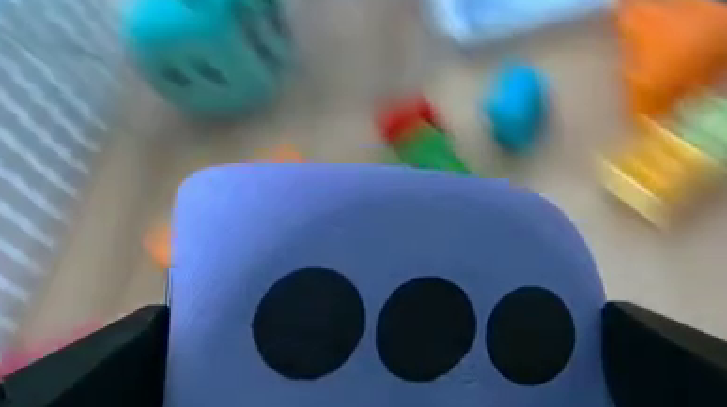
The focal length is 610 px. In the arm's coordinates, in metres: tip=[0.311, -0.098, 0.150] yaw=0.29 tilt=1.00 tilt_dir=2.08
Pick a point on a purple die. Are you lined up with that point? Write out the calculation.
Purple die: pixel (384, 346)
Spot straight below the gripper: (390, 328)
Offset right in the image ≈ 0.000 m
Offset up in the image ≈ -0.005 m
Image right, in the arm's axes = (cos(yaw), sin(yaw)) = (cos(0.29), sin(0.29)) = (0.958, 0.286)
Image up, in the arm's axes = (-sin(yaw), cos(yaw)) = (-0.286, 0.958)
Move = offset right × image right + offset up × image up = 0.000 × (0.958, 0.286) + (-0.005) × (-0.286, 0.958) = (0.001, -0.005) m
Target = tip + move = (0.311, -0.098) + (0.001, -0.005) = (0.312, -0.103) m
Distance to move = √(0.001² + (-0.005)²) = 0.005 m
Lined up (within 0.02 m)? 0.005 < 0.02, so yes
